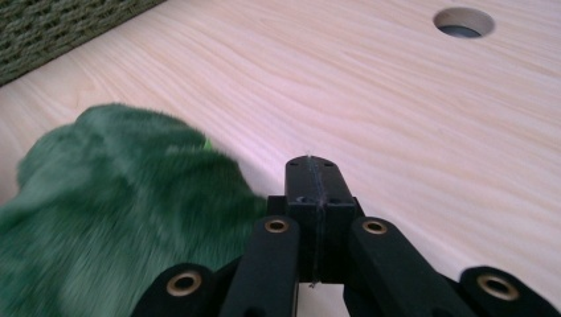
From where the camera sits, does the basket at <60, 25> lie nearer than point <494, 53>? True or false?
False.
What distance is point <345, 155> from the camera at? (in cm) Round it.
19
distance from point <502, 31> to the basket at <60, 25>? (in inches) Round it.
16
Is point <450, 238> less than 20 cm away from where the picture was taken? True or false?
True.
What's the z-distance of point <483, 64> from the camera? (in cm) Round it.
22
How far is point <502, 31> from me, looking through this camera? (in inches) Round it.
10
